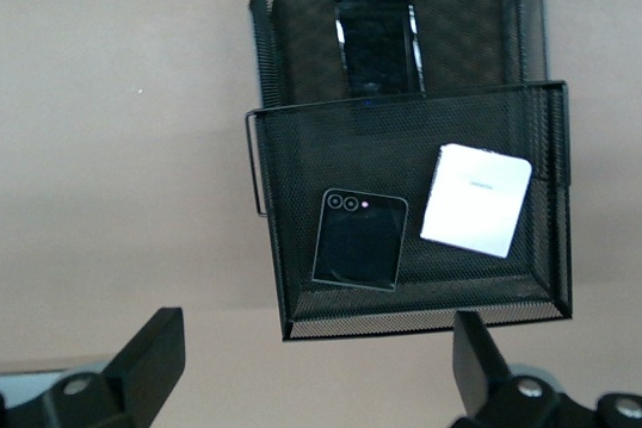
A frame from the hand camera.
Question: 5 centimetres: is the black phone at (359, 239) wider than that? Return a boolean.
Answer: True

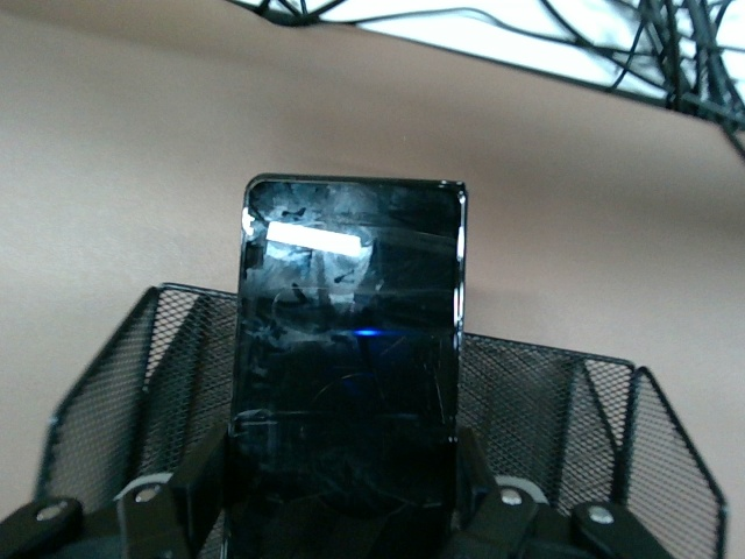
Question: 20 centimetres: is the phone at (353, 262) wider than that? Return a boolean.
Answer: False

